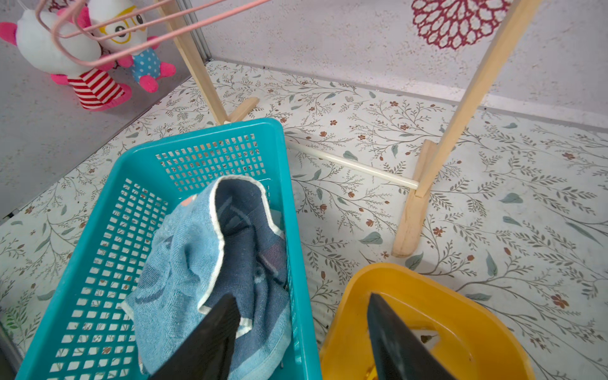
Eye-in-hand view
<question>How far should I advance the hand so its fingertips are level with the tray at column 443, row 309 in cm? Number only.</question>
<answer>9.4</answer>
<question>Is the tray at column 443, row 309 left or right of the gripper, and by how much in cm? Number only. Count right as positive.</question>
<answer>15.8</answer>
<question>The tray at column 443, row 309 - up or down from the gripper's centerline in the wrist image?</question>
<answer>down</answer>
